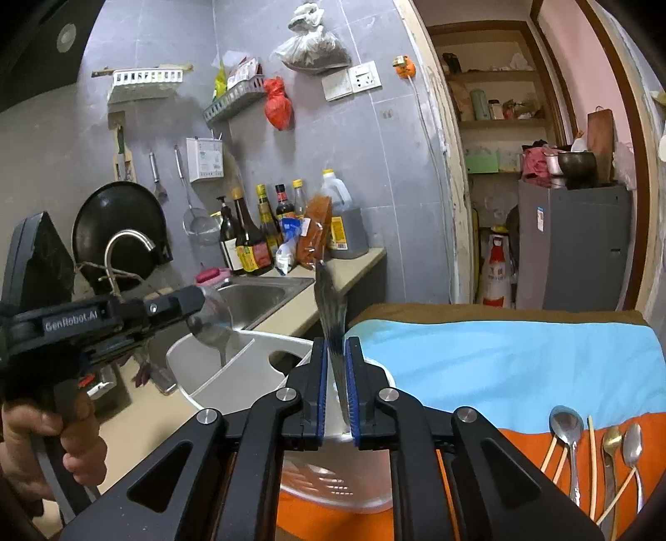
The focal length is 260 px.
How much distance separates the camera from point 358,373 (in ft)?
0.30

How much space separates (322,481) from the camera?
0.382 ft

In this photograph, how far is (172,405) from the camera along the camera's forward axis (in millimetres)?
276

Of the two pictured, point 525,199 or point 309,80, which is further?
point 525,199

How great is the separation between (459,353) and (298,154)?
2.421 feet

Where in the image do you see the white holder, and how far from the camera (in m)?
(249, 366), 0.186 m

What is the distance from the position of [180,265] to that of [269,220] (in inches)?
13.21

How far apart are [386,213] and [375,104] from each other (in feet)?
1.03

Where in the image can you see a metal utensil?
(331, 303)

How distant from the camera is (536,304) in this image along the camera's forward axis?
35.89 inches

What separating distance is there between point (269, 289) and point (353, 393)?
1.971ft

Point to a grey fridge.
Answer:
(574, 245)

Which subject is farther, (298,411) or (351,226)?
(351,226)

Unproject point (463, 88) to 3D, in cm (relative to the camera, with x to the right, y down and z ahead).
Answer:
(96.3, -137.6, 128.0)

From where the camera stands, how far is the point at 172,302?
0.14m

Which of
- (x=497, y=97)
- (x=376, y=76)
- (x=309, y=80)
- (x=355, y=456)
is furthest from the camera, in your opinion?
(x=497, y=97)

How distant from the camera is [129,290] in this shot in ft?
1.90

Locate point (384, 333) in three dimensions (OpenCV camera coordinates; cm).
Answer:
(7.2, 7.4, 32.9)

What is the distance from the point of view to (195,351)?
178mm

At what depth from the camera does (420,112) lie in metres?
0.53
